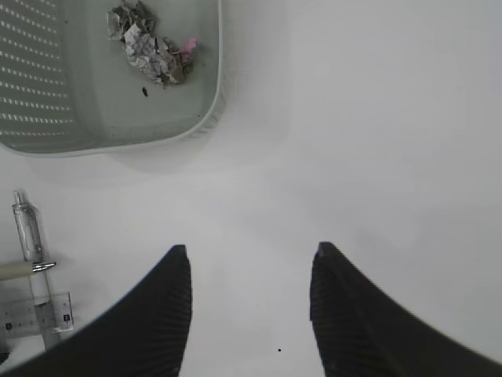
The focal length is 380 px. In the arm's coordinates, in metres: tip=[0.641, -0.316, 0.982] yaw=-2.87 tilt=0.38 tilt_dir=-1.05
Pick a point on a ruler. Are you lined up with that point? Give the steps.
Ruler: at (32, 317)
Spot straight below the gripper: (267, 190)
Gap right in the image ≈ -0.192 m
Gap up in the image ≈ -0.103 m
Image right, in the arm's axes = (cos(yaw), sin(yaw)) = (cos(-2.87), sin(-2.87)) = (-0.963, -0.268)
Image up, in the arm's axes = (-sin(yaw), cos(yaw)) = (0.268, -0.963)
Move = gap right · image right + gap up · image up = -0.192 · (-0.963, -0.268) + (-0.103) · (0.268, -0.963) = (0.157, 0.151) m
Target = tip + move = (0.641, -0.316) + (0.157, 0.151) = (0.798, -0.165) m
Distance to move = √(0.157² + 0.151²) = 0.218 m
Lined up (within 0.02 m)? 0.218 ≥ 0.02, so no
